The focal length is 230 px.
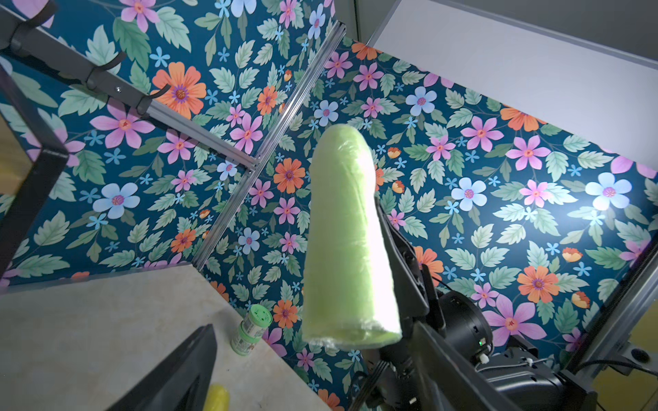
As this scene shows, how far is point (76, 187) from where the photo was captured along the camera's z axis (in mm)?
440

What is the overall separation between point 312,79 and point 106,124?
603 millimetres

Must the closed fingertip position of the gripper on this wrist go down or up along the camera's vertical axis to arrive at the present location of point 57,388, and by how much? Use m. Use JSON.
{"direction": "down", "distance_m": 0.205}

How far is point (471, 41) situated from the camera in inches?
28.80

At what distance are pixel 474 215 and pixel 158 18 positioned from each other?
84.4 centimetres

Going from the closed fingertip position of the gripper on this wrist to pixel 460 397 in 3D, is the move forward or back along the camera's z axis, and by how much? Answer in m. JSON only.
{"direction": "back", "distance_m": 0.026}

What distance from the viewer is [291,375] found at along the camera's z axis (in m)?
0.661

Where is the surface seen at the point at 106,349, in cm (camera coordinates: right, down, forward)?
(-39.6, 24.9, 42.8)

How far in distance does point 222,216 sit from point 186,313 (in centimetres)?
32.6

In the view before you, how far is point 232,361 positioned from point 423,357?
2.081 feet

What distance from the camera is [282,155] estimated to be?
32.97 inches

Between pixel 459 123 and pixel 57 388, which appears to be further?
pixel 459 123

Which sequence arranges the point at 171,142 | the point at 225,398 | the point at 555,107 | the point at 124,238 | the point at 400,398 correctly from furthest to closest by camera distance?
the point at 555,107 → the point at 124,238 → the point at 171,142 → the point at 225,398 → the point at 400,398

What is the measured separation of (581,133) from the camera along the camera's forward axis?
24.88 inches

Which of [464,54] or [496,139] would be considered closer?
[496,139]

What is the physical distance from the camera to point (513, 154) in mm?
653

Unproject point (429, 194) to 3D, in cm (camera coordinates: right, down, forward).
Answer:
(34.0, -3.5, 70.1)

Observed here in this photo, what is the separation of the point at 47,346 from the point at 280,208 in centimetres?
58.2

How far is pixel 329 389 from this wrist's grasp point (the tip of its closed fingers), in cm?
78.9

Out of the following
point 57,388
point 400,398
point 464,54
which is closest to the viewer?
point 400,398

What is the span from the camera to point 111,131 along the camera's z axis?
43.7 centimetres

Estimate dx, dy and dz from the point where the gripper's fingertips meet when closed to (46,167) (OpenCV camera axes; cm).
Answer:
(-16.9, -7.4, 4.7)

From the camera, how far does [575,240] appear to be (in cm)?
59.8

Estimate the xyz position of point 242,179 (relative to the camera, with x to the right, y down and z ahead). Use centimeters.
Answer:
(-27.1, -9.2, 82.8)

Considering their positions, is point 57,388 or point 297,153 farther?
point 297,153

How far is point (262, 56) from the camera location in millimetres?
609

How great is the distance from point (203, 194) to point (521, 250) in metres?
0.932
